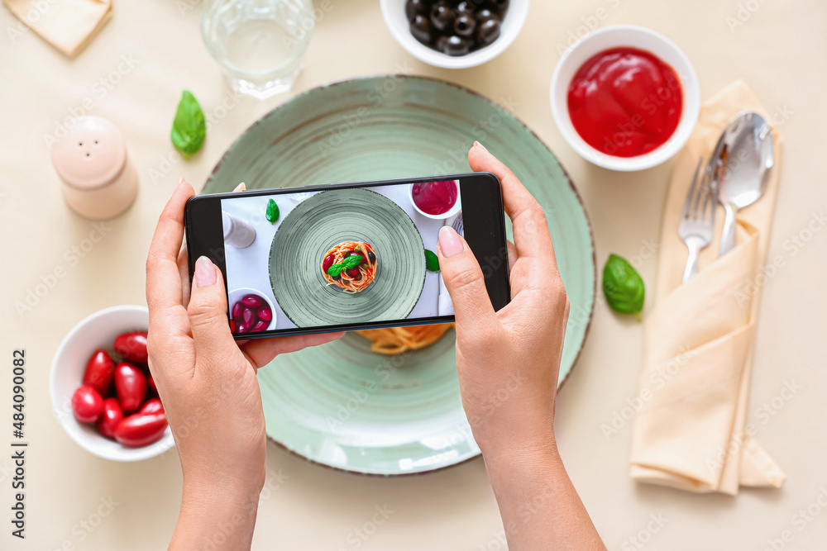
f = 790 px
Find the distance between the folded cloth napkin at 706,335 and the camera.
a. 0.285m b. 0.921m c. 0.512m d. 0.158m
c
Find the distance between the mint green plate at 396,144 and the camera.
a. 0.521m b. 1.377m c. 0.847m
a
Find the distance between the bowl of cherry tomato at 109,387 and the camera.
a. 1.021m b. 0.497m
b
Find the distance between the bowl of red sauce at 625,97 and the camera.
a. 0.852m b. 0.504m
b
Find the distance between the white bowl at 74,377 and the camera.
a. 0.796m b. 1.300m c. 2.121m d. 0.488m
d
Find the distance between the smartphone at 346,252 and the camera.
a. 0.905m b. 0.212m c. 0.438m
c
